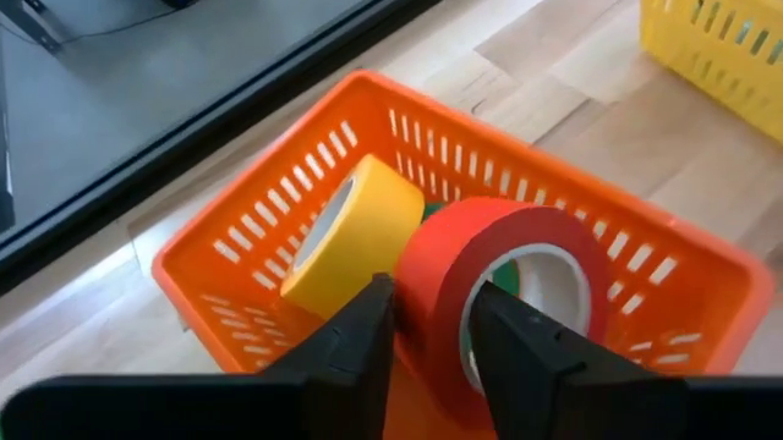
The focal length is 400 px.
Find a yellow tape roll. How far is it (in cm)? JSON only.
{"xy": [355, 232], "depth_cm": 13.0}
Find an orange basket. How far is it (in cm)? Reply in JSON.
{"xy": [245, 264], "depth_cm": 16.5}
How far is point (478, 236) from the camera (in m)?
0.089
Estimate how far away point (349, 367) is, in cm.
6.1
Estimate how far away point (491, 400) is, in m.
0.086
